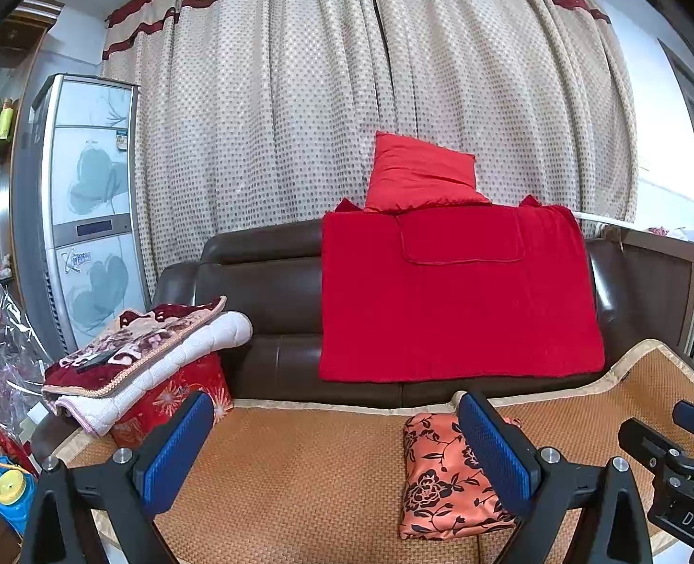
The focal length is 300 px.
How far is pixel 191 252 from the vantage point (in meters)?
1.170

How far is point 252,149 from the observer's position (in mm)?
1054

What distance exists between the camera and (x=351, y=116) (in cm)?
98.1

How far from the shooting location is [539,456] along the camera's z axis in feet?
0.201

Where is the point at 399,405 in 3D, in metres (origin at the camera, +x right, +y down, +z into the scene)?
(0.142, 0.320, 0.714)

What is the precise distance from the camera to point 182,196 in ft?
3.645

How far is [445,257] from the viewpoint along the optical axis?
0.813m

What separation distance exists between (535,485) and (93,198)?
1.379 meters

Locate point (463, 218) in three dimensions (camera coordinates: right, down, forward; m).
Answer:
(0.356, -0.199, 0.838)

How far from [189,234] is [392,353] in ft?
3.253

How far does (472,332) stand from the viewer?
2.404ft

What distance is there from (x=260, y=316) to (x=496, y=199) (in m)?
1.001

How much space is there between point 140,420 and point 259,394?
37.3 cm

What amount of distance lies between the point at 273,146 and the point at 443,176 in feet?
2.116

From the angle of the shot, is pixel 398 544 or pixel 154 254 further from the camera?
pixel 154 254

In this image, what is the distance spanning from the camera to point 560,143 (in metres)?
0.886

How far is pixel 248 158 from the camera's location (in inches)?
42.17

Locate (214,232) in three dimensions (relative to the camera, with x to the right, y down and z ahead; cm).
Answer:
(-55.6, -22.0, 114.6)

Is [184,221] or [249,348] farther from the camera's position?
[184,221]

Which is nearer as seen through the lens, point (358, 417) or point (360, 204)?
point (358, 417)

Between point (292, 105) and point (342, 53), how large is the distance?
30.0 centimetres

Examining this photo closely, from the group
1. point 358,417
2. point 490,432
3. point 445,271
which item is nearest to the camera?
point 490,432

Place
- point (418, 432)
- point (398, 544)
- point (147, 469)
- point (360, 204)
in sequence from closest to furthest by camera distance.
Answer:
point (147, 469), point (398, 544), point (418, 432), point (360, 204)
